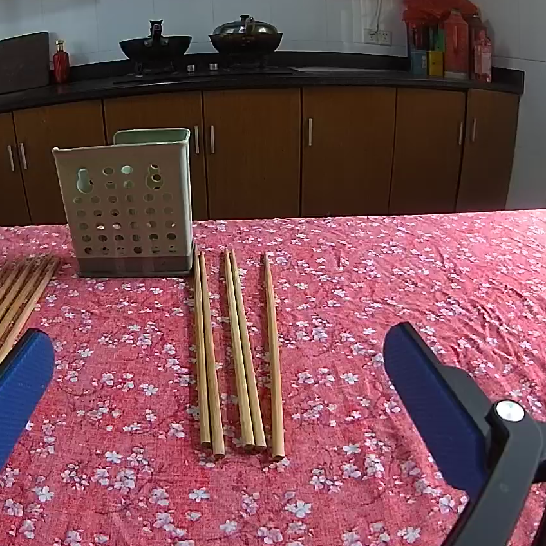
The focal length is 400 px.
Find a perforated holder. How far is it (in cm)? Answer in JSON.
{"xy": [125, 194], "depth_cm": 38.0}
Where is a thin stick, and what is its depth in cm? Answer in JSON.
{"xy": [239, 298], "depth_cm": 36.9}
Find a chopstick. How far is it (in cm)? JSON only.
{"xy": [204, 281], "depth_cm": 39.8}
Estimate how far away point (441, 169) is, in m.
1.61
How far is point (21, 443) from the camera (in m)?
0.21
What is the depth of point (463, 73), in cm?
162.8
